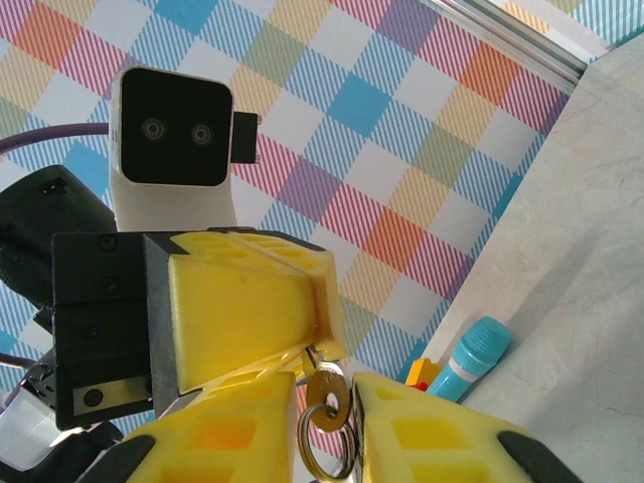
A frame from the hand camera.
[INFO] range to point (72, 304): 13.1 cm
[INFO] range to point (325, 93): 69.5 cm
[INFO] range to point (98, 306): 13.4 cm
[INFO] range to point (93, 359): 13.3 cm
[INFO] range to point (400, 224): 70.2 cm
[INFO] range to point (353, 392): 8.6 cm
